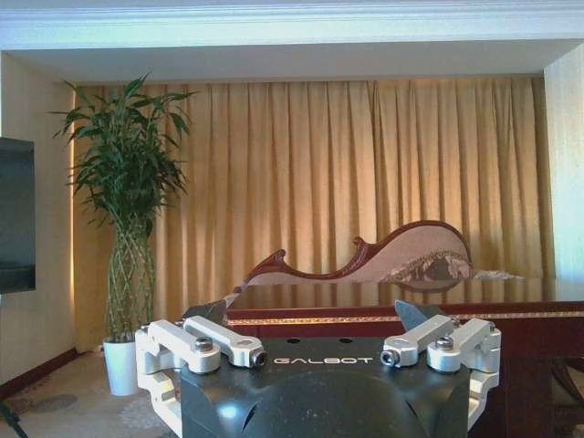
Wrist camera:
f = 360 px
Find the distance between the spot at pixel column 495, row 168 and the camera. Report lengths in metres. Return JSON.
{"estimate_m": 3.20}
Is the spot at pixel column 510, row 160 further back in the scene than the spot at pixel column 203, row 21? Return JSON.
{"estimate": true}
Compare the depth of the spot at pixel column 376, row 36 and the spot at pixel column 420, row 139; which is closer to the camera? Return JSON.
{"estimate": "spot at pixel column 376, row 36"}
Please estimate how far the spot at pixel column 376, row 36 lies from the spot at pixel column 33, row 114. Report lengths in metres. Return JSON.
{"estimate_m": 2.54}
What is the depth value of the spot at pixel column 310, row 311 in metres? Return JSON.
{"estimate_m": 0.99}
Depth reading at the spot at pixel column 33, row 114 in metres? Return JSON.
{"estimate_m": 2.65}
